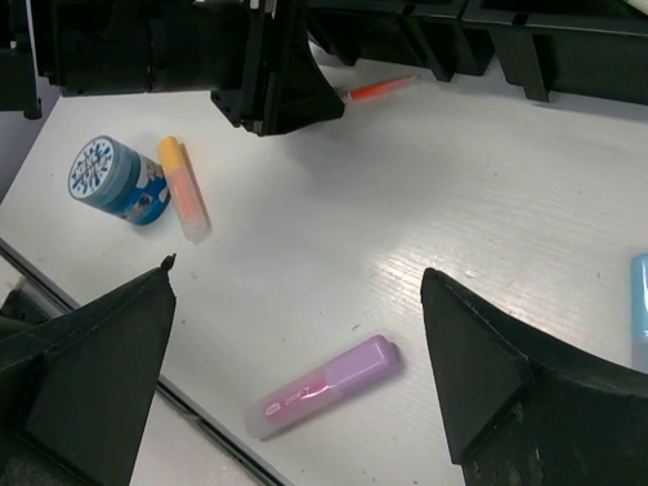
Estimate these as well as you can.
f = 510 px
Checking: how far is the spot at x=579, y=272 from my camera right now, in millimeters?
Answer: Approx. 284 millimeters
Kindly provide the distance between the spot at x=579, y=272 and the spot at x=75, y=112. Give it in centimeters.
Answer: Approx. 60.4 centimeters
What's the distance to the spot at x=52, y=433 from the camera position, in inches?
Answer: Approx. 3.3 inches
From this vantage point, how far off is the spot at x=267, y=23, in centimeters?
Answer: Approx. 29.4 centimeters
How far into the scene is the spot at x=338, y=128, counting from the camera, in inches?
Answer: Approx. 15.9 inches
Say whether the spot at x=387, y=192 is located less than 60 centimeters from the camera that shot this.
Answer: Yes
